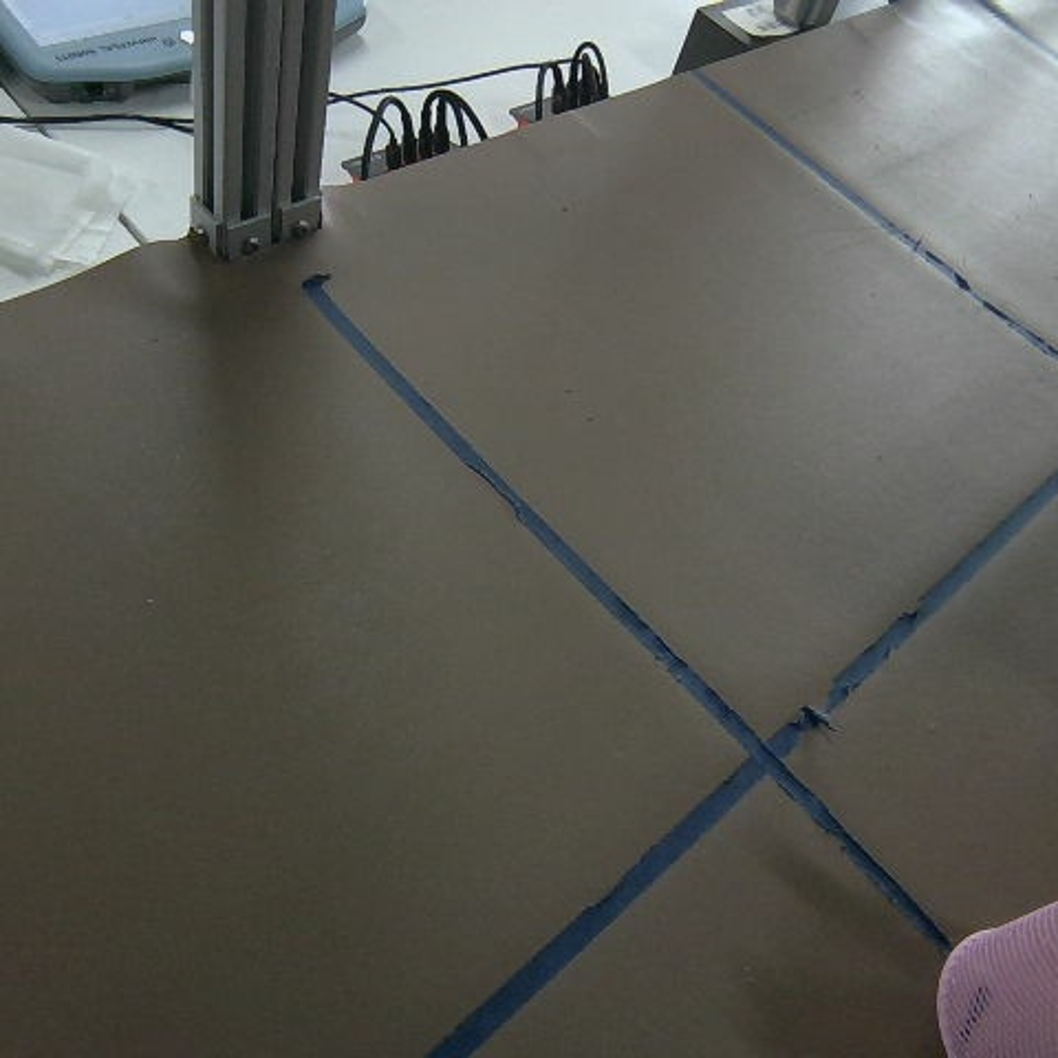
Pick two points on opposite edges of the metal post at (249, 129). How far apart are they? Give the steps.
Physical size ≈ 6.6 cm
Endpoints: (195, 129), (323, 130)
Size in pixels = √((323 - 195)² + (130 - 129)²) = 128 px
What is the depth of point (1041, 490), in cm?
59.6
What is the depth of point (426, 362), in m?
0.549
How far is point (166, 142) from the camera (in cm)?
75.9
